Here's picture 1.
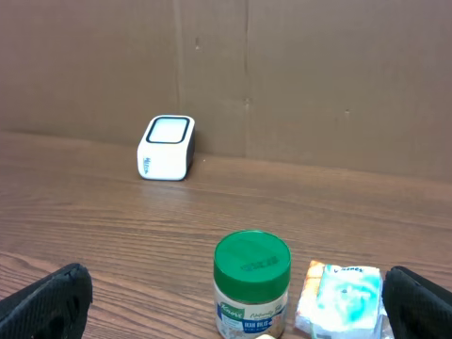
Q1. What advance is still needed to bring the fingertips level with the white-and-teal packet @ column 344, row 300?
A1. 11.1 centimetres.

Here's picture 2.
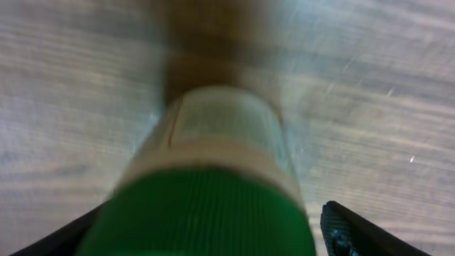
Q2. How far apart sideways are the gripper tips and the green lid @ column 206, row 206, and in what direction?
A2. 0.4 centimetres to the left.

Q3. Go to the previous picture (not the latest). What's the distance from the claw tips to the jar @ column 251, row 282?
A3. 15.0 centimetres.

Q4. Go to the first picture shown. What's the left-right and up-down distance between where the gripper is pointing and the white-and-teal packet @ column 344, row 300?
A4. 8.6 centimetres to the right, 13.2 centimetres down.

